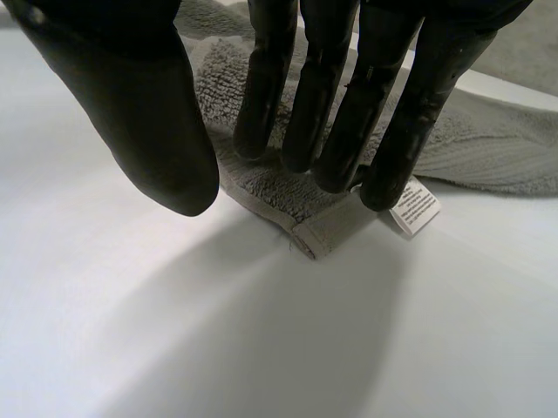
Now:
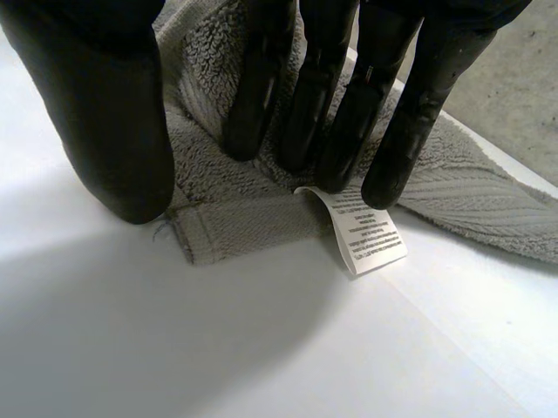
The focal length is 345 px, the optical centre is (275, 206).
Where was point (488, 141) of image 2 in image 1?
[501, 79]
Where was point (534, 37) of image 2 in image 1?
out of view
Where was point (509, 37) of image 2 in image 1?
out of view
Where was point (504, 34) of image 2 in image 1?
out of view
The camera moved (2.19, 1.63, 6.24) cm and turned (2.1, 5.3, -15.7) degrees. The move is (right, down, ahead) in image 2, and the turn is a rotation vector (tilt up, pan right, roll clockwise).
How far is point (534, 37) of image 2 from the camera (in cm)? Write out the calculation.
Match in image 1: out of view, so can't triangulate
Estimated depth ≈ 50.0 cm
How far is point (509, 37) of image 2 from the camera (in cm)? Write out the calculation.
Match in image 1: out of view, so can't triangulate
Estimated depth ≈ 51.7 cm
